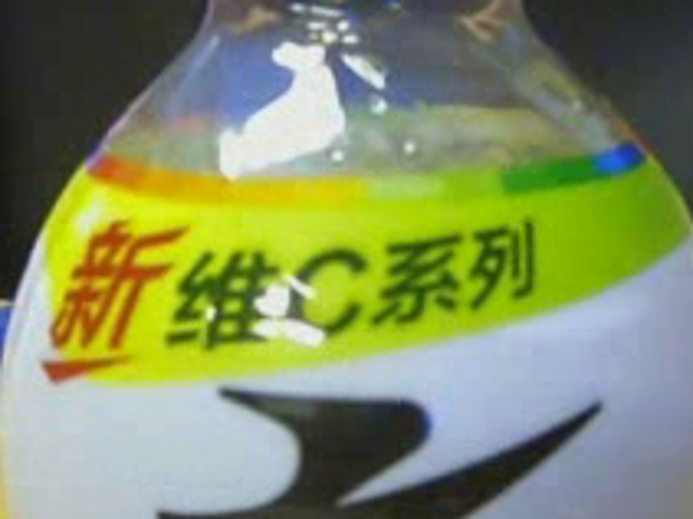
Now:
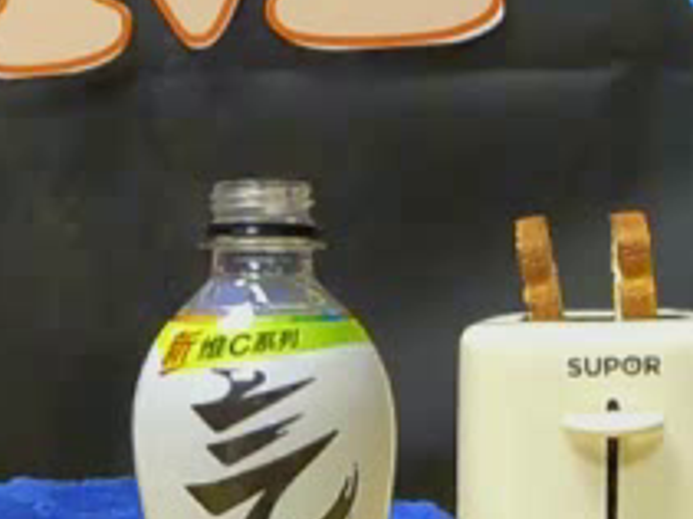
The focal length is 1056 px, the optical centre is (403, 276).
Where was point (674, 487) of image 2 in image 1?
out of view
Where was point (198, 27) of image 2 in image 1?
out of view
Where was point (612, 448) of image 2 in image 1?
out of view
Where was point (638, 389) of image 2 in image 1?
out of view
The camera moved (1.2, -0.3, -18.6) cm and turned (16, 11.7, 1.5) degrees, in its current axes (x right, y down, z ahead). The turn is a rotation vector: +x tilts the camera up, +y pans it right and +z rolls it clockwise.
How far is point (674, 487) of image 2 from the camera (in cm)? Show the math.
Same point in image 1: out of view, so can't triangulate
Depth ≈ 40.4 cm
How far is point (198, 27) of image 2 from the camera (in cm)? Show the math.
Same point in image 1: out of view, so can't triangulate
Depth ≈ 75.0 cm
